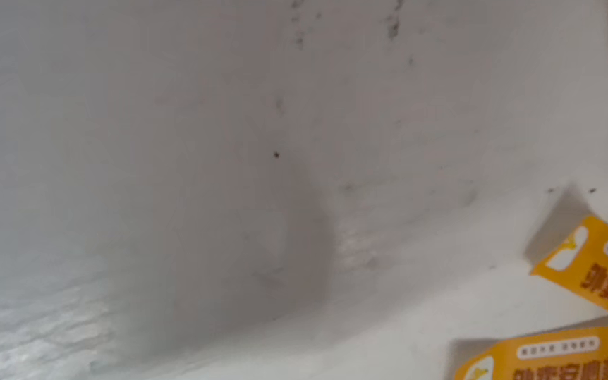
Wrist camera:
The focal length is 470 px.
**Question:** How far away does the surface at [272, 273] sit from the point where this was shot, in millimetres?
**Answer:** 108 mm

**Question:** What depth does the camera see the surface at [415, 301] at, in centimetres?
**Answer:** 11.7 cm

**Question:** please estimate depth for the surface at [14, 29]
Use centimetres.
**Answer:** 8.5 cm

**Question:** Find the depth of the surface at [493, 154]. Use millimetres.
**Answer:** 108 mm

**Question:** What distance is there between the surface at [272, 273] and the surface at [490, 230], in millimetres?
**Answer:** 55 mm

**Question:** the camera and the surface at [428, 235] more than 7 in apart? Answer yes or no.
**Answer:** no

